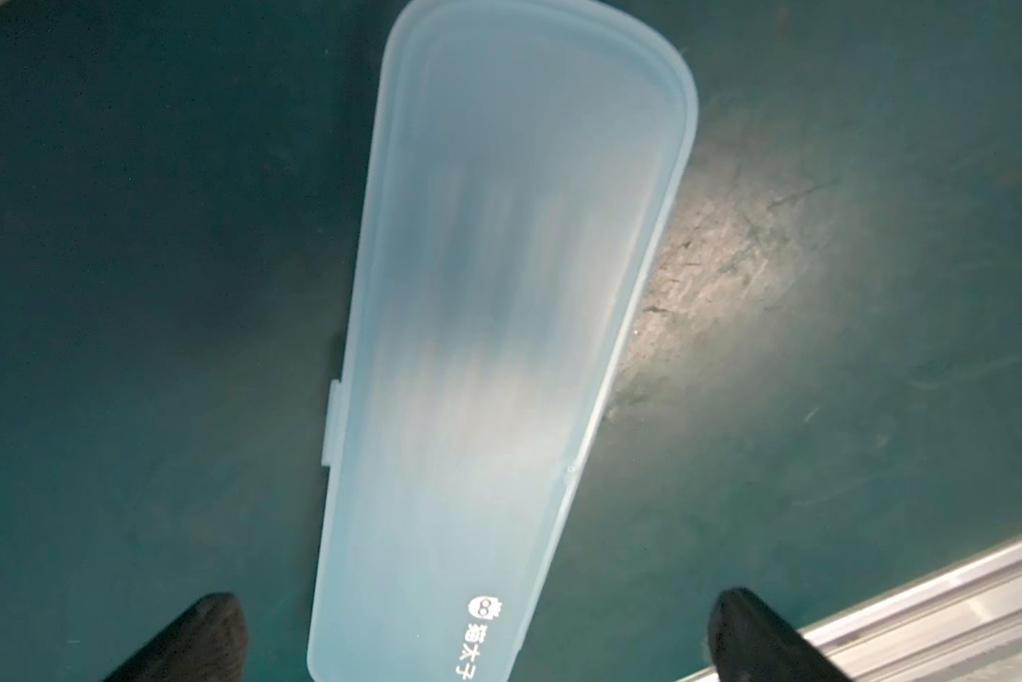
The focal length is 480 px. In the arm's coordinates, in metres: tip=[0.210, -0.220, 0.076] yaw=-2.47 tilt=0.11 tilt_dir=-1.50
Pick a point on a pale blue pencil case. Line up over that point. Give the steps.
Pale blue pencil case: pixel (501, 341)
Where the gripper would land: (471, 413)
Error right in the picture ≈ 0.009 m
Error up in the picture ≈ 0.022 m
Picture right, in the arm's axes = (cos(yaw), sin(yaw)) = (cos(-2.47), sin(-2.47)) = (-0.783, -0.622)
Picture up, in the arm's axes = (-sin(yaw), cos(yaw)) = (0.622, -0.783)
Move = error right * picture right + error up * picture up = 0.009 * (-0.783, -0.622) + 0.022 * (0.622, -0.783) = (0.007, -0.023) m
Target = tip + move = (0.210, -0.220) + (0.007, -0.023) = (0.217, -0.243) m
Length of the move = sqrt(0.007^2 + (-0.023)^2) = 0.024 m
Already lined up (within 0.02 m)? 0.024 >= 0.02, so no
